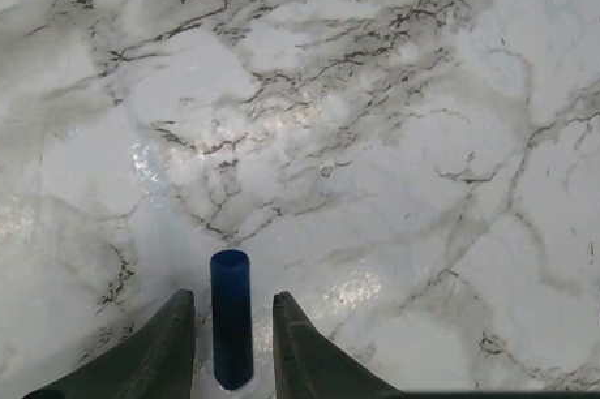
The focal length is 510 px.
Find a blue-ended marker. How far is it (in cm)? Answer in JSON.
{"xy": [228, 265], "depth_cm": 14.6}
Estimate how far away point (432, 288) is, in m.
0.202
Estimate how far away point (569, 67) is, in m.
0.228
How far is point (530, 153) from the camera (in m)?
0.220
